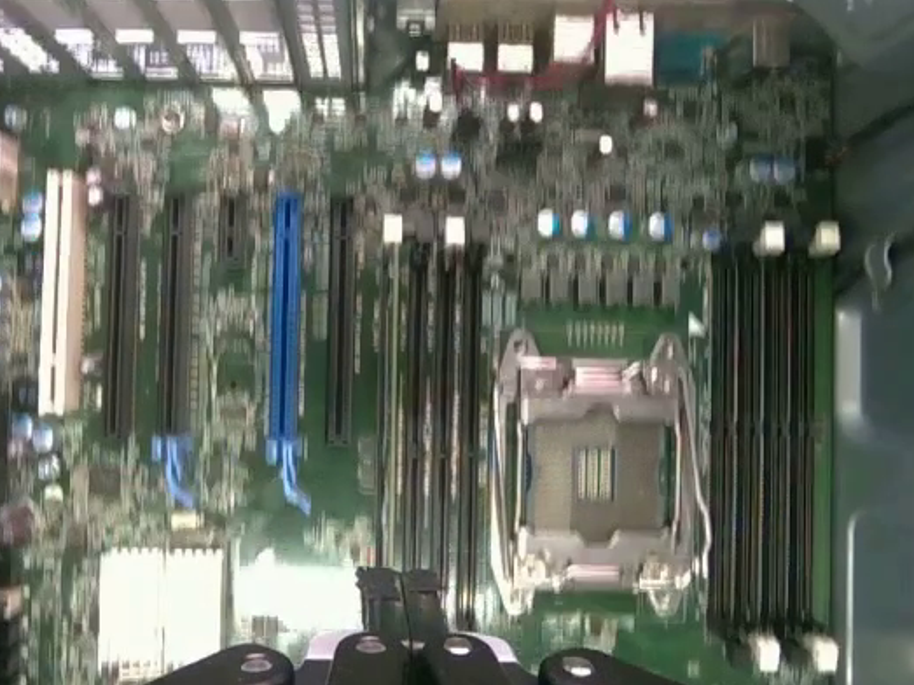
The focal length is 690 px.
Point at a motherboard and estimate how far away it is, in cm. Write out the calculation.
Pixel: (500, 341)
Edges: (0, 395), (829, 399)
Size in the image = √((829 − 0)² + (399 − 395)²) = 829 px
Physical size ≈ 31.0 cm
Distance from the camera = focal length × physical size ÷ size in the image = 690 × 31.0 ÷ 829 = 25.8 cm
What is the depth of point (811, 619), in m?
0.250
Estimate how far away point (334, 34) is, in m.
0.217
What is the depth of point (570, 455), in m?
0.254
